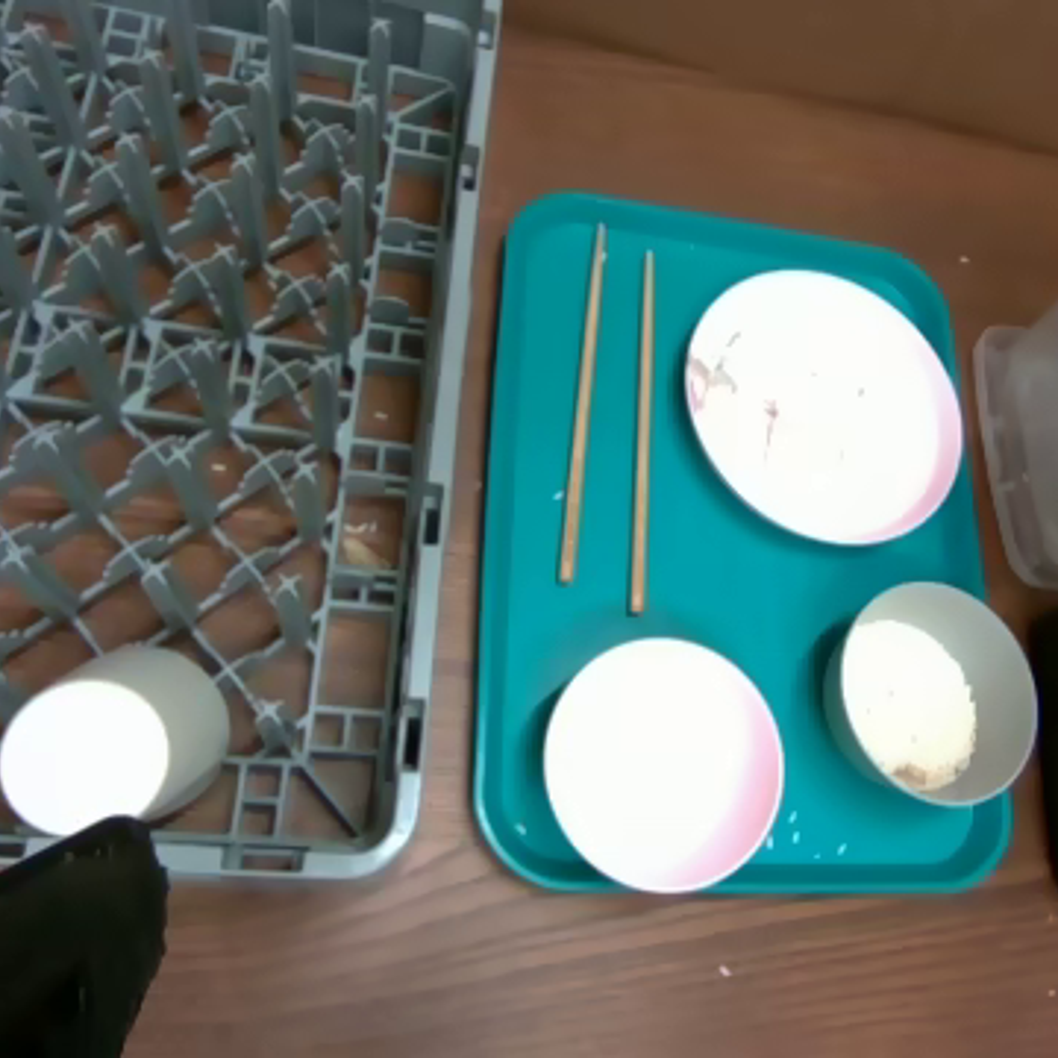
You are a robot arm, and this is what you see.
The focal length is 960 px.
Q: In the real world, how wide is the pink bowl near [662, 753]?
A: It's about 11.8 cm across.
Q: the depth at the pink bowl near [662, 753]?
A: Approximately 48.2 cm.
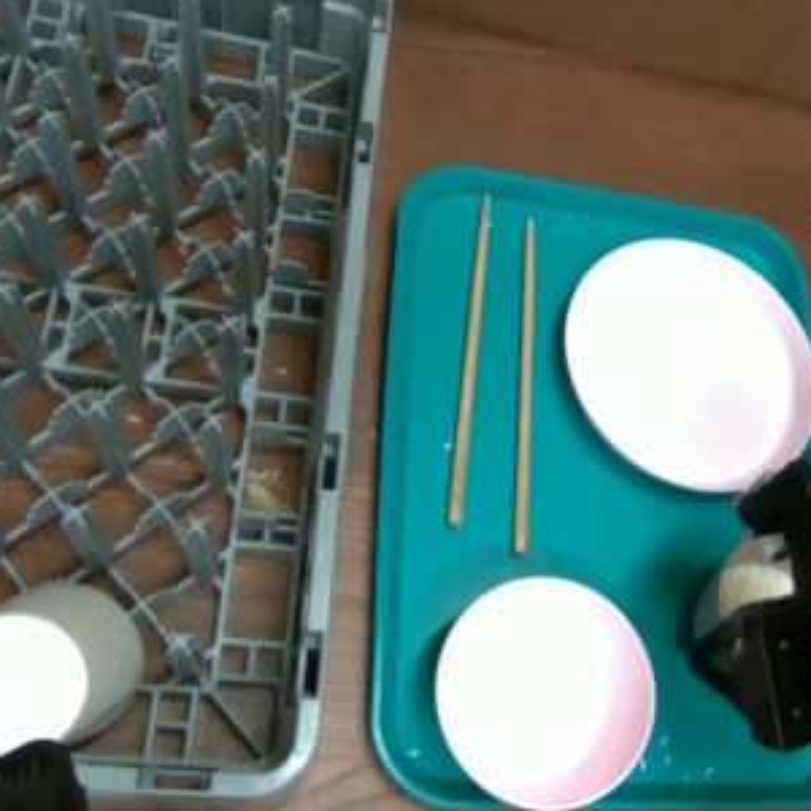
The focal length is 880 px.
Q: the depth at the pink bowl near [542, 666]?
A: Approximately 48.3 cm.
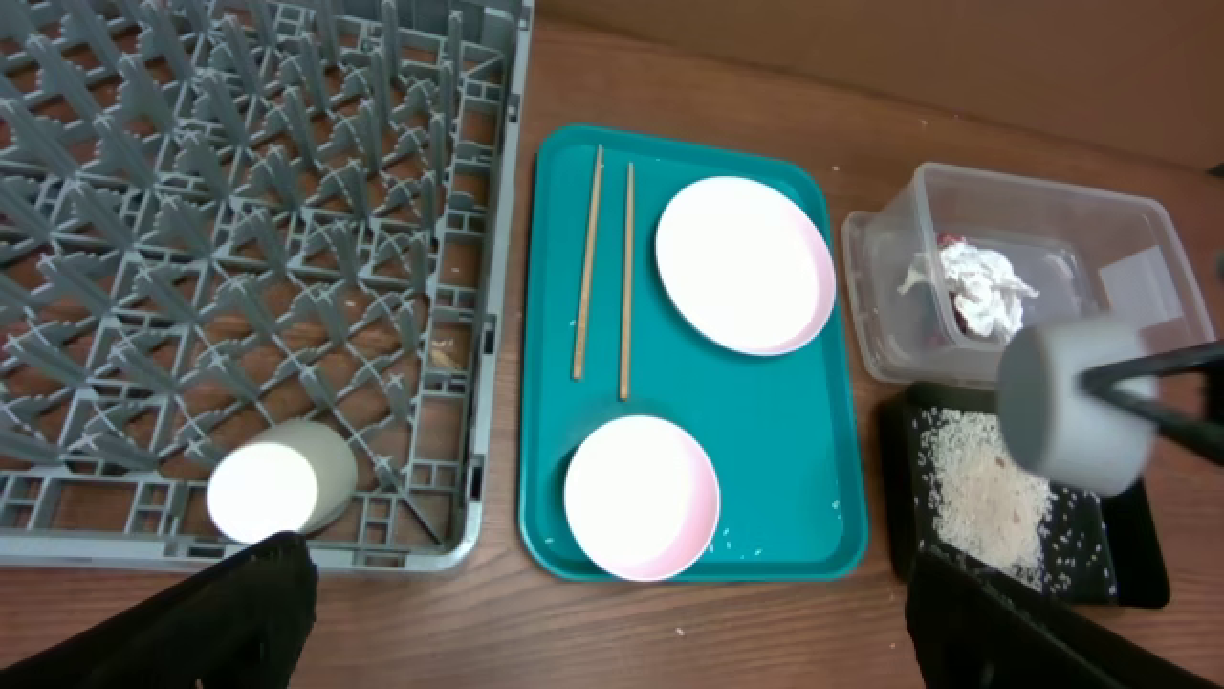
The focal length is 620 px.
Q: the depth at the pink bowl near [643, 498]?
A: Approximately 48.0 cm.
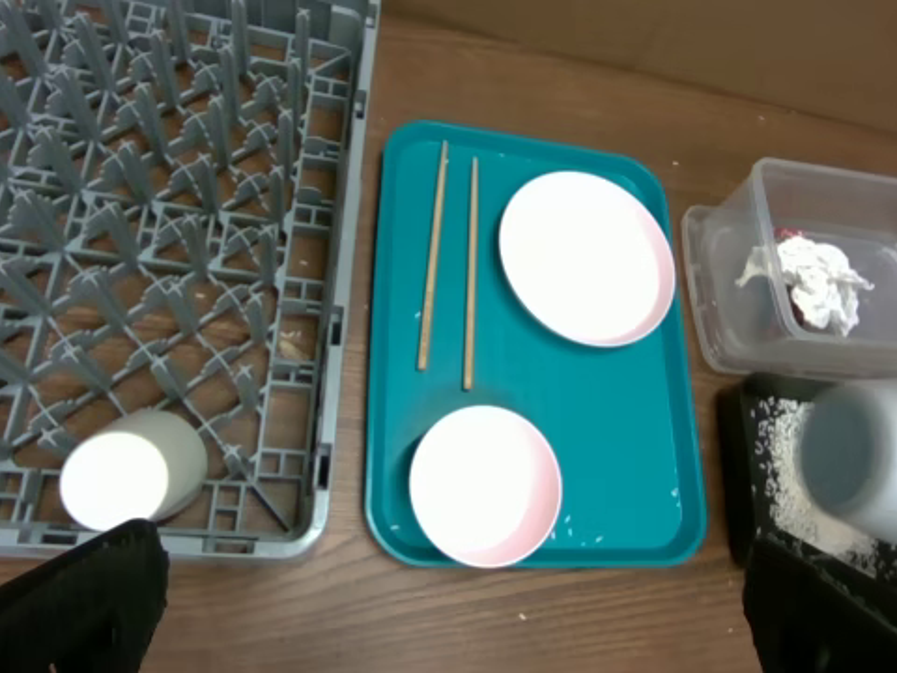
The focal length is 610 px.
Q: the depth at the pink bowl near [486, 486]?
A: Approximately 48.0 cm.
